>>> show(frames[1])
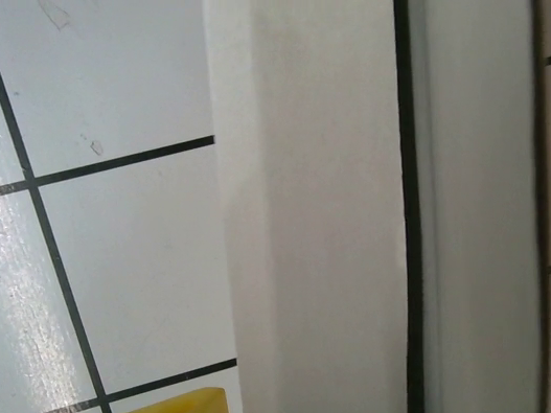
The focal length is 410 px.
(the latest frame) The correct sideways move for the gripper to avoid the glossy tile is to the right.
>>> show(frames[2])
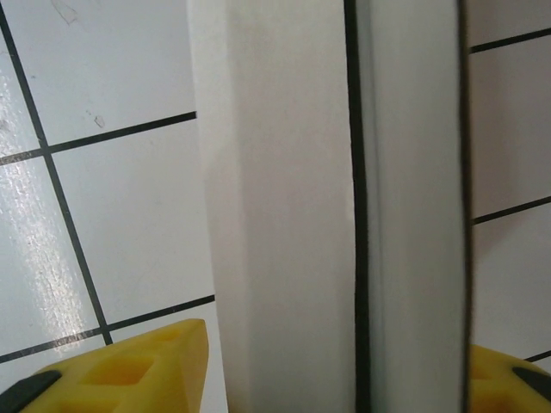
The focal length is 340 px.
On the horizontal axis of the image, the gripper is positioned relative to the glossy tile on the right.
